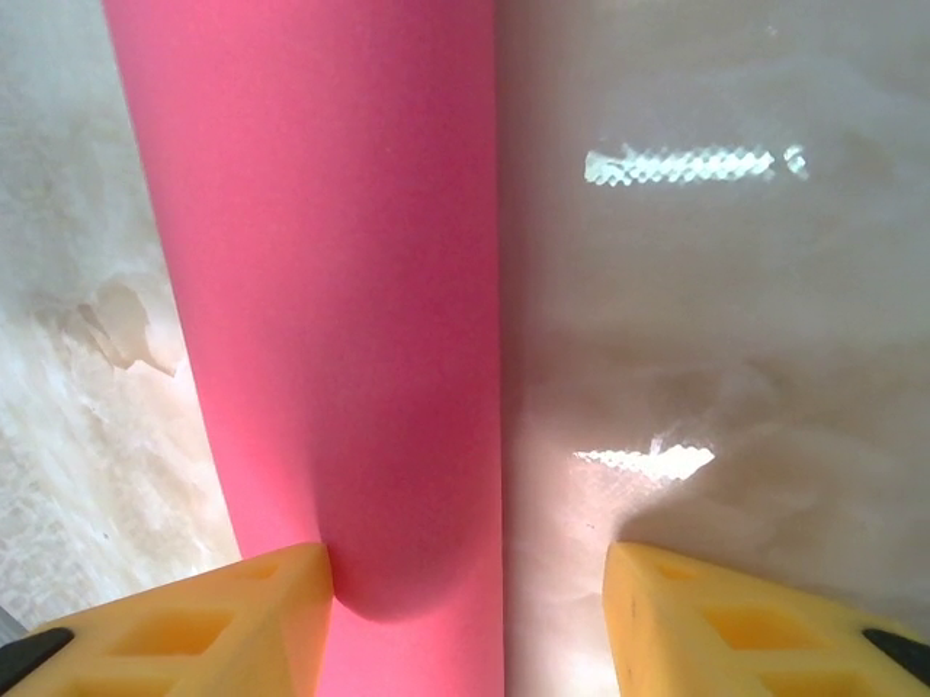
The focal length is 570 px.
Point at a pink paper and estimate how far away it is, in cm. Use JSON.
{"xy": [314, 137], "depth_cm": 6.7}
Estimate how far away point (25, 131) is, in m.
0.149
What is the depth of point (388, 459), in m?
0.082
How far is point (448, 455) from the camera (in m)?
0.084
